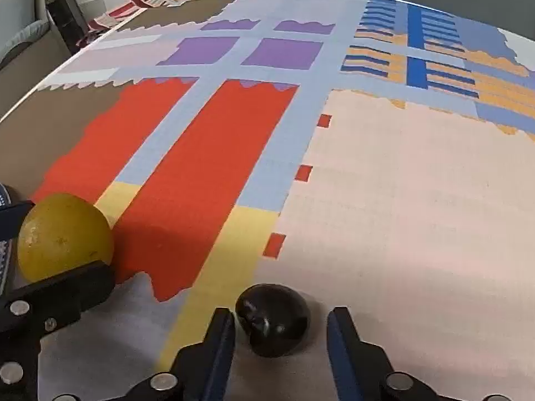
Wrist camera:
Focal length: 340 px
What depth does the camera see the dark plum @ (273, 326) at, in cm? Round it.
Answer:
11 cm
